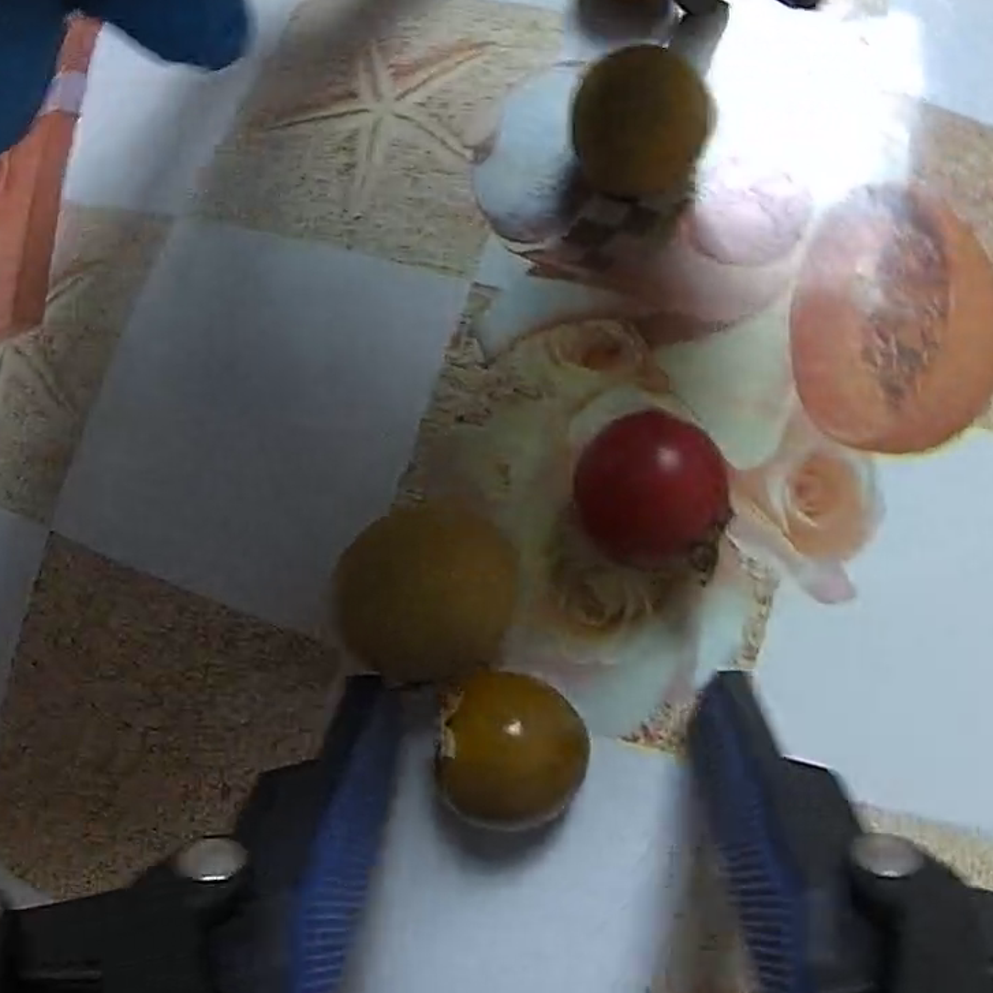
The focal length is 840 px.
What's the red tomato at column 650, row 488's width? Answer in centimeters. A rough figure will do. roughly 2cm
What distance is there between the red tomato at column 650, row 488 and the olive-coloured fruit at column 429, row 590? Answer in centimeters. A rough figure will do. roughly 3cm
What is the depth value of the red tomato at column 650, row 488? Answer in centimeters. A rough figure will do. roughly 11cm
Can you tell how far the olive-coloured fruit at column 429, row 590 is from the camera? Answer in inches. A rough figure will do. roughly 4in
